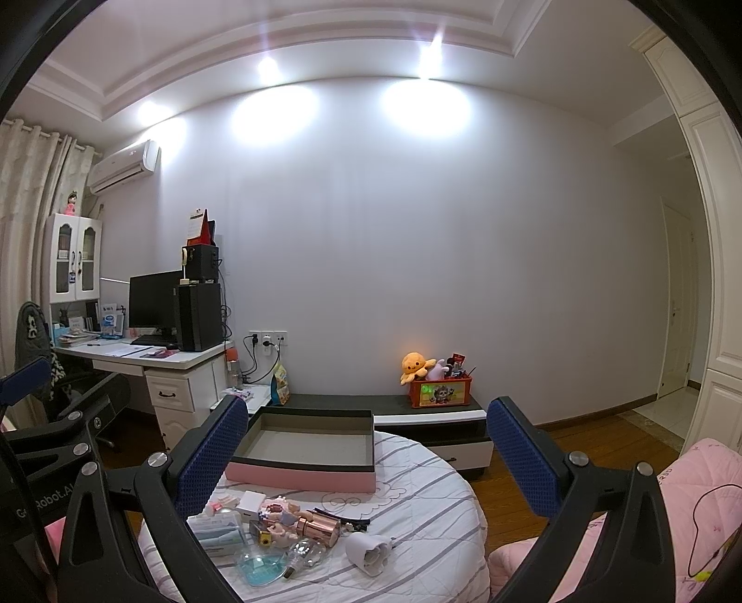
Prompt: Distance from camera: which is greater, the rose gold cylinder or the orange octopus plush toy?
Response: the orange octopus plush toy

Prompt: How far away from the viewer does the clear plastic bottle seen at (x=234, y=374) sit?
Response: 154.4 centimeters

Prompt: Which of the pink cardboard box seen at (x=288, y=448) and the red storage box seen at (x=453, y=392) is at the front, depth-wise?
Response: the pink cardboard box

